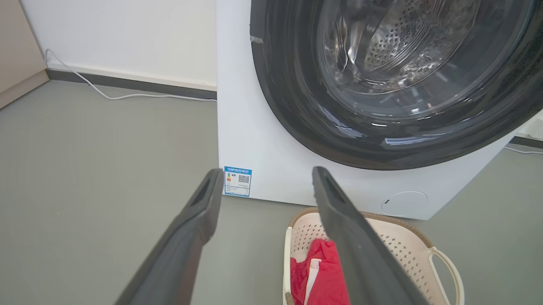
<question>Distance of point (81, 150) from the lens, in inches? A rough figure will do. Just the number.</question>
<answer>29</answer>
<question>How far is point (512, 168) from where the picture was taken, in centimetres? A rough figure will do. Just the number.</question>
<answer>89</answer>
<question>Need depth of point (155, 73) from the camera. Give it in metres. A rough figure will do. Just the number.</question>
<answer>1.06</answer>
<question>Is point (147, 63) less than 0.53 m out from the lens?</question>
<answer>no</answer>
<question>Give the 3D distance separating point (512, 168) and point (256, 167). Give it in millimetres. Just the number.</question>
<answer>1106</answer>
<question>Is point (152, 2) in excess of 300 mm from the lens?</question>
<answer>yes</answer>
